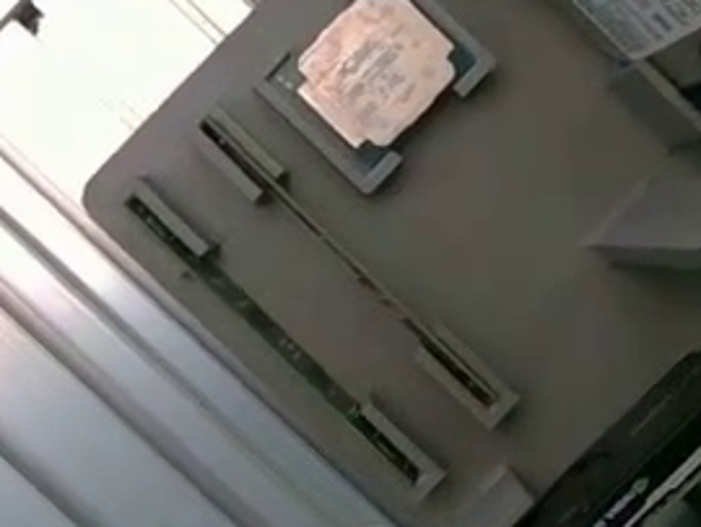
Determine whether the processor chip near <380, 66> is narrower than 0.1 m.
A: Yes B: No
A

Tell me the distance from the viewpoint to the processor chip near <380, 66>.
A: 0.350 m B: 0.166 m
A

